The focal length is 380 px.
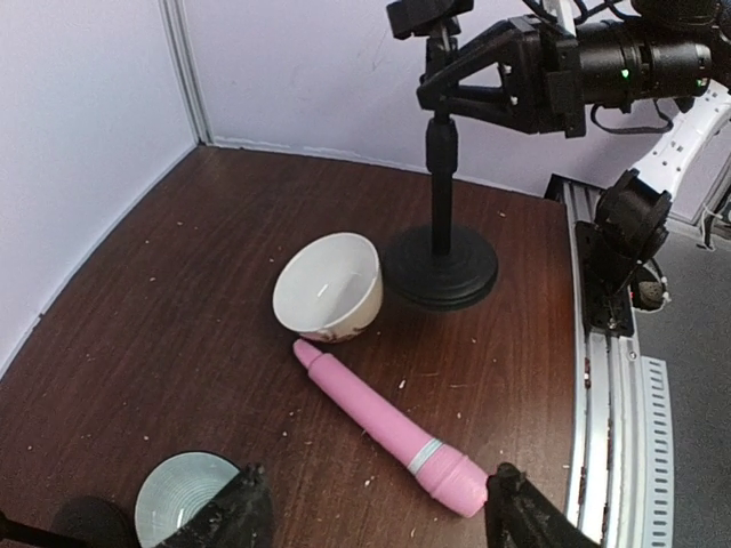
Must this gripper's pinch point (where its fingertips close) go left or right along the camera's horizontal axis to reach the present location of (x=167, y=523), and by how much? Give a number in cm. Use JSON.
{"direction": "left", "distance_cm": 17.3}

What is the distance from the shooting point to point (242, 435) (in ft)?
1.11

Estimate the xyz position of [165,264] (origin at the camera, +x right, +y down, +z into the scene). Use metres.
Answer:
(-0.293, -0.030, 0.483)

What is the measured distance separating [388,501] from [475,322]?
21.5 cm

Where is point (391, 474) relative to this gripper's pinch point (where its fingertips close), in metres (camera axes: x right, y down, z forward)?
(0.013, 0.115, 0.223)

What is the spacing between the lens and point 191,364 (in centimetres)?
38.5

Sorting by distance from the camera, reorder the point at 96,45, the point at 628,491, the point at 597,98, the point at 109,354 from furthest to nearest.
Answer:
the point at 96,45 → the point at 109,354 → the point at 628,491 → the point at 597,98

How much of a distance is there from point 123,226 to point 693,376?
2.816ft

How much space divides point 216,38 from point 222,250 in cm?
42.3

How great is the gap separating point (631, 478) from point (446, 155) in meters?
0.35

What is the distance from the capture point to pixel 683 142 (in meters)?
0.32

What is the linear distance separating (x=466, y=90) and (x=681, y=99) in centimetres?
15.9

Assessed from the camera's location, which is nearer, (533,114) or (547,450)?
(533,114)

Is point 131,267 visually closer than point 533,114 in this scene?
No

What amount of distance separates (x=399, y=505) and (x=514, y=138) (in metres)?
0.56

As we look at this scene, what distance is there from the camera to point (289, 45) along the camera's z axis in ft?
1.83

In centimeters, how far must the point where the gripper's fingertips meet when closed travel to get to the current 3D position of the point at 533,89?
21.7

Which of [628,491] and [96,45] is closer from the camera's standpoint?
[628,491]

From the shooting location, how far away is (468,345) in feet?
1.32

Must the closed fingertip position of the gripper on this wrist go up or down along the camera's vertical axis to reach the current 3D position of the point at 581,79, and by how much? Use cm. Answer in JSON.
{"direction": "up", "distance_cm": 17.8}

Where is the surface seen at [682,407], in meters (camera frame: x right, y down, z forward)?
(0.355, 0.140, 0.332)

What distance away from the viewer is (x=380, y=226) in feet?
1.71

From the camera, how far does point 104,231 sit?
0.54 m

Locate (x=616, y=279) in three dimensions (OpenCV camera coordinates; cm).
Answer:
(30.4, -0.8, 42.1)

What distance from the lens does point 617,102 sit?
19.6cm

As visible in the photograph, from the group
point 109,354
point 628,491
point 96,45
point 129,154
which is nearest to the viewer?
point 628,491

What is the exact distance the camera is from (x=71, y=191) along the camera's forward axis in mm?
463
